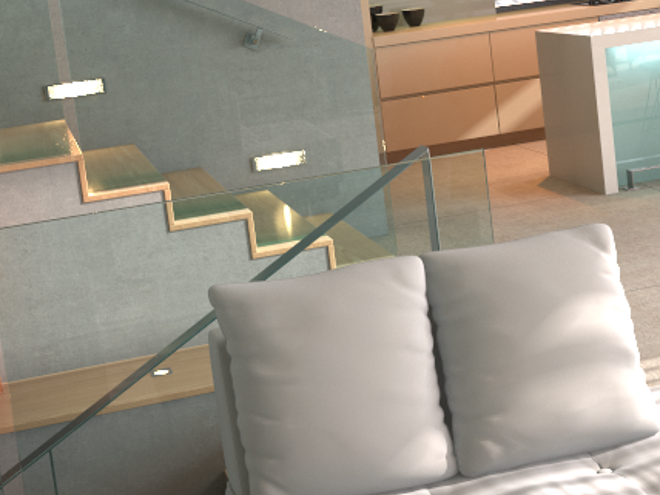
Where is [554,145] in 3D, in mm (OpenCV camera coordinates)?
(1361, -616, 8209)

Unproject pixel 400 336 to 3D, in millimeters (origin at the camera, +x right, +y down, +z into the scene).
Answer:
(154, 193, 3004)

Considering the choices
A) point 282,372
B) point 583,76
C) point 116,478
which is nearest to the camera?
point 282,372

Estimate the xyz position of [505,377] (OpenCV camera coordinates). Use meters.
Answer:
(0.39, 0.28, 3.03)

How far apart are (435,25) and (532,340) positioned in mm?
6791

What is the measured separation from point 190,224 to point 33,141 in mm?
2151

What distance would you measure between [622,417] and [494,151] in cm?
646

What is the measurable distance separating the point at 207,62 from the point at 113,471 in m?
2.39

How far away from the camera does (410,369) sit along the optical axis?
3.01 metres

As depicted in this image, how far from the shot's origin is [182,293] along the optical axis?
3.58m

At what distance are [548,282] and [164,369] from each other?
1.09 m

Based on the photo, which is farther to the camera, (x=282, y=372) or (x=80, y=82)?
(x=80, y=82)

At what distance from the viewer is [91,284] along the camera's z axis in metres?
3.52

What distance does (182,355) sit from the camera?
361 centimetres

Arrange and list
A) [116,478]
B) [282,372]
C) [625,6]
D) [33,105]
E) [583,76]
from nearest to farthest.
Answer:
[282,372] < [116,478] < [33,105] < [583,76] < [625,6]

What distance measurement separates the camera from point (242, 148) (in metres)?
5.71

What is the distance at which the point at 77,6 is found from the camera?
214 inches

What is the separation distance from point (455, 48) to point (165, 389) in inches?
242

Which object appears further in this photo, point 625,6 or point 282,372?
point 625,6

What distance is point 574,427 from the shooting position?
10.0 ft

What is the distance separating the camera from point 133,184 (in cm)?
563

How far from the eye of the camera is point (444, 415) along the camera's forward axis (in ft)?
10.4

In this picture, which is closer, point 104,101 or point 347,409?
point 347,409
